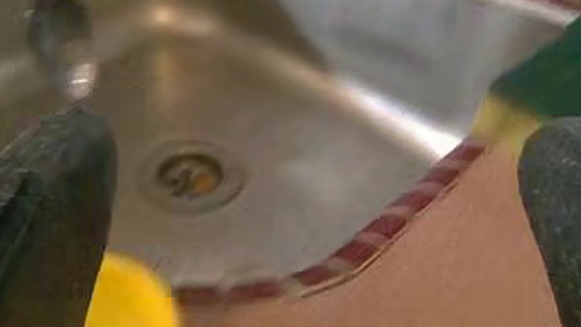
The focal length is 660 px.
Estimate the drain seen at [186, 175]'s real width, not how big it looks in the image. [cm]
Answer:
8
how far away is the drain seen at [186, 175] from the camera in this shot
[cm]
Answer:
50
